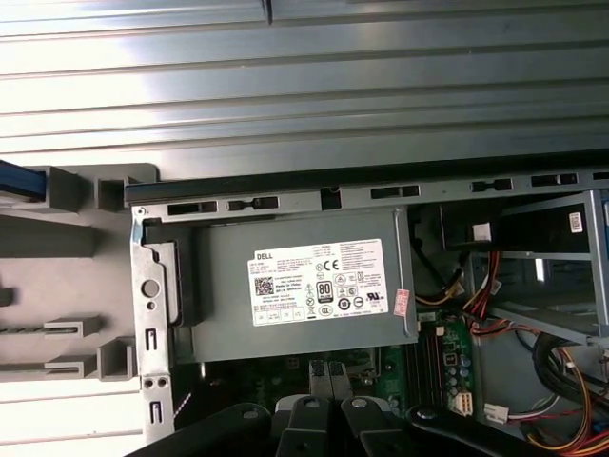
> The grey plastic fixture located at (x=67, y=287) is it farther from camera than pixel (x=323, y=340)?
yes
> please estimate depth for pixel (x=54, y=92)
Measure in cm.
37.5 centimeters from the camera.
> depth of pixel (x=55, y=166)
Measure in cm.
36.7 centimeters from the camera.
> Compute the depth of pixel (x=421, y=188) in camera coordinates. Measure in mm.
Around 209 millimeters.
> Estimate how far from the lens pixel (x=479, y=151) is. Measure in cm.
Close to 37.9 centimeters.
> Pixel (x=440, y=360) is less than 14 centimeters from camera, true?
no
